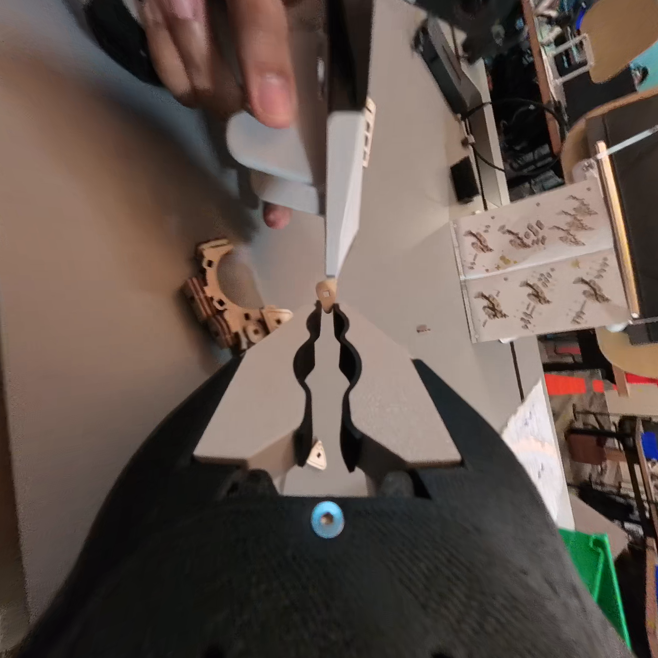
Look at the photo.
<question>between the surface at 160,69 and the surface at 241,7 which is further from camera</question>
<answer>the surface at 160,69</answer>
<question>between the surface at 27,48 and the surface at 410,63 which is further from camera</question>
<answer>the surface at 410,63</answer>
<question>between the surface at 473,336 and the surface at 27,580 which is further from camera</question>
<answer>the surface at 473,336</answer>
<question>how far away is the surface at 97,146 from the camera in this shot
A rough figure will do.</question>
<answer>14 cm</answer>
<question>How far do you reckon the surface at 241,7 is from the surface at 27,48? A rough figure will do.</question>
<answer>10 cm</answer>
